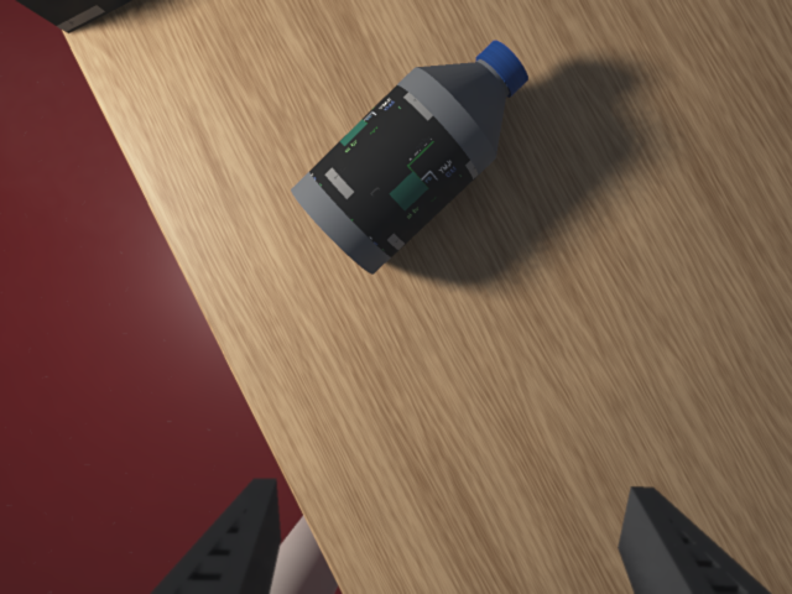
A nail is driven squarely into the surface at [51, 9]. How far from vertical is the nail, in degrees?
Approximately 90 deg.
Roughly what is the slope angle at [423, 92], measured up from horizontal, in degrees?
Approximately 22 deg.
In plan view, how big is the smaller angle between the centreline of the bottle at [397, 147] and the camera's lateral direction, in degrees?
Approximately 43 deg.
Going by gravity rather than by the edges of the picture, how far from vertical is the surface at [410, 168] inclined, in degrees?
Approximately 70 deg.
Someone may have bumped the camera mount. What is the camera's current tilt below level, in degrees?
Approximately 82 deg.
